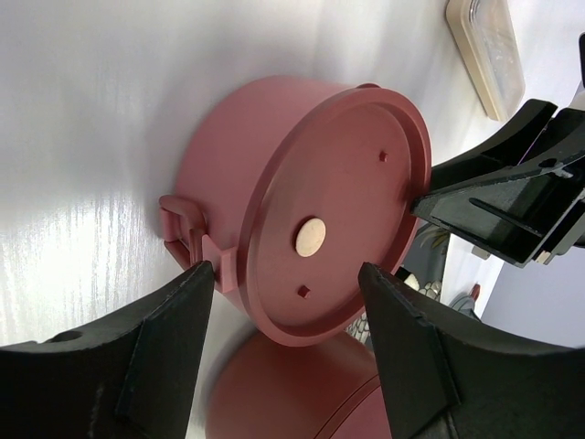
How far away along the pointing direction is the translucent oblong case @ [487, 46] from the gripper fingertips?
10.0 in.
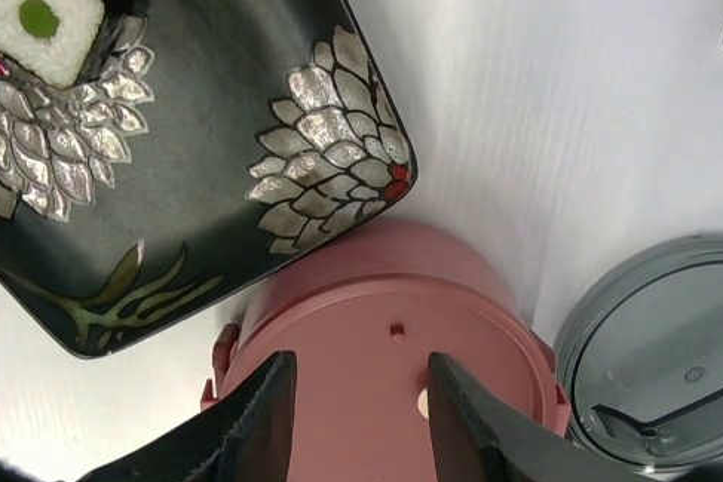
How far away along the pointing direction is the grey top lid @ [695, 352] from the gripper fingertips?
3.5 in.
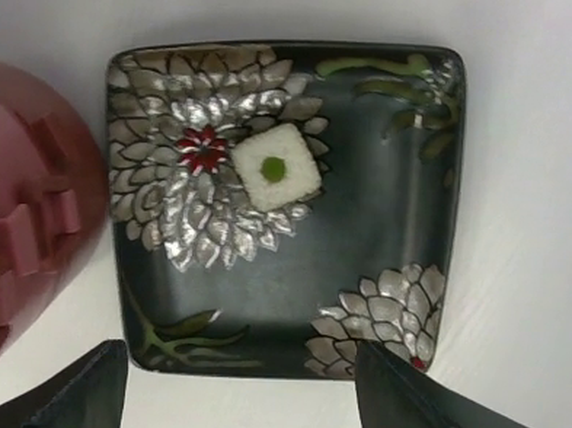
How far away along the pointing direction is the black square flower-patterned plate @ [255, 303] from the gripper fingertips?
5.4 in.
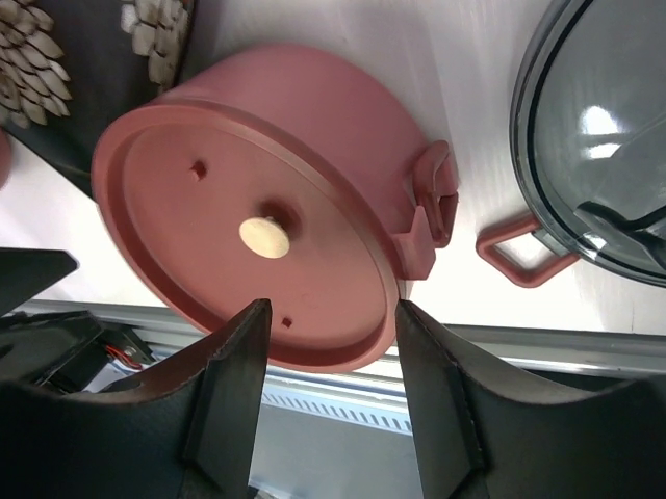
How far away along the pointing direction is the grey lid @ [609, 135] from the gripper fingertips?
1.5 in.
